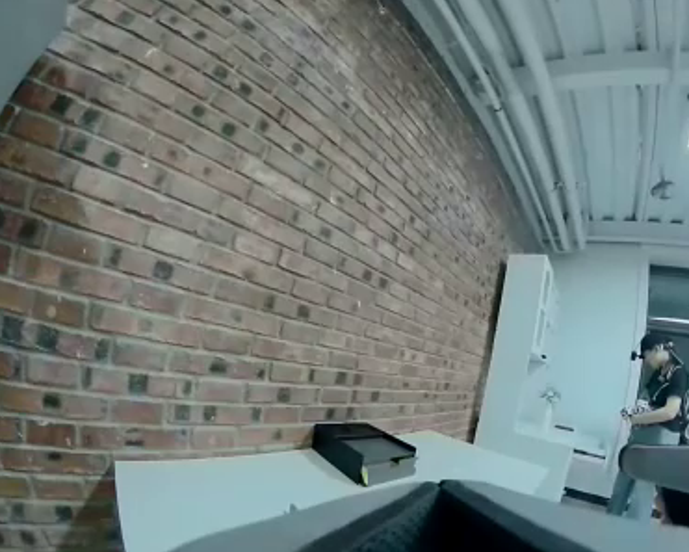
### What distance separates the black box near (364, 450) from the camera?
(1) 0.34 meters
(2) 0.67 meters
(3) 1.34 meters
(2)

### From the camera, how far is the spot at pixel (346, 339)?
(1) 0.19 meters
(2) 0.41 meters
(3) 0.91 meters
(3)

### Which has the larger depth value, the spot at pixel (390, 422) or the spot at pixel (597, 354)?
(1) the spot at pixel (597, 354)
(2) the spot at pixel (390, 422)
(1)

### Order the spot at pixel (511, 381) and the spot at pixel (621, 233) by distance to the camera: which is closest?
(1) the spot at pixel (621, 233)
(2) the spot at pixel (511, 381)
(2)

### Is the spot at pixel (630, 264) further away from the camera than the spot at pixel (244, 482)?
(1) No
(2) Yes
(2)

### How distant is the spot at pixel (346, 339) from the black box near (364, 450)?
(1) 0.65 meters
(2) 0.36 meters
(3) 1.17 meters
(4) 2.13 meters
(2)

